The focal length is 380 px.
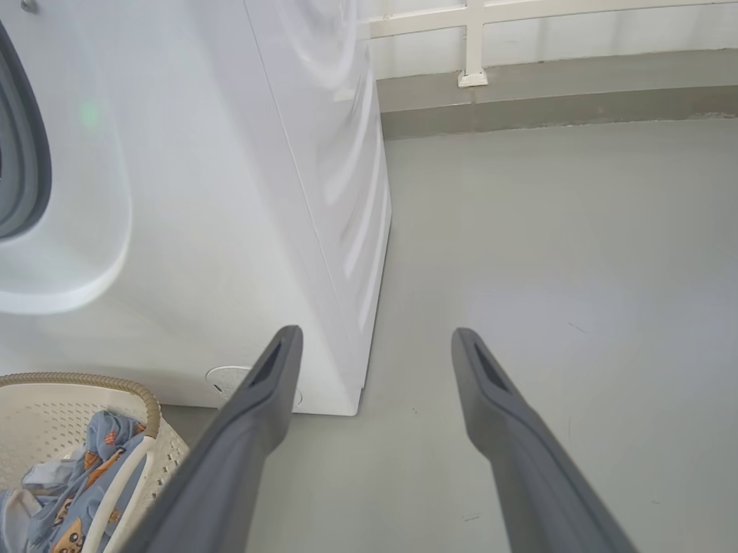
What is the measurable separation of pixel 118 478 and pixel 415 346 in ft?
1.15

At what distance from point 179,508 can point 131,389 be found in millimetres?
385

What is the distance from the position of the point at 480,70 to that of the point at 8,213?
36.56 inches

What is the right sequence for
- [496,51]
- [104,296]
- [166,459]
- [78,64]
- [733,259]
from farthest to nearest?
[496,51], [733,259], [166,459], [104,296], [78,64]

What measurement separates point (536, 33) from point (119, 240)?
1022mm

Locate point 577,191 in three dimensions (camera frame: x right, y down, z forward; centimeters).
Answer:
(38.0, -15.4, 68.3)

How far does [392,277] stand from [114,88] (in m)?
0.47

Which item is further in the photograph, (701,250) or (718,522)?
(701,250)

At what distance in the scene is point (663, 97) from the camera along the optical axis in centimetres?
77.9

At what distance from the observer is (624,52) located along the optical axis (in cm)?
89.7

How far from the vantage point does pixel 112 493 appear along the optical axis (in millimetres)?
280

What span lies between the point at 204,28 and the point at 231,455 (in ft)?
0.59

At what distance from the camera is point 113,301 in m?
0.32

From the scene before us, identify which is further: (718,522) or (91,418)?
(91,418)

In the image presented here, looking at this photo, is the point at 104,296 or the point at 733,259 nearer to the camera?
the point at 104,296

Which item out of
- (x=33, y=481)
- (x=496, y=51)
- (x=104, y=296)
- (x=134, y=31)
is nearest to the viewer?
(x=134, y=31)

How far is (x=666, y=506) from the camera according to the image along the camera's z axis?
341mm

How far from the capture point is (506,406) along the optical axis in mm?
76

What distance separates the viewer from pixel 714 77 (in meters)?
0.77

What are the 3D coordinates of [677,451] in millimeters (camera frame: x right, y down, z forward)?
(312, 177, 371)

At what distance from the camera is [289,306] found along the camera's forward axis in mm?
295

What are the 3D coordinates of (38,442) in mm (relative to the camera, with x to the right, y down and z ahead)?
(-413, 208, 453)

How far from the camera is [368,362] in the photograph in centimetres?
50.7
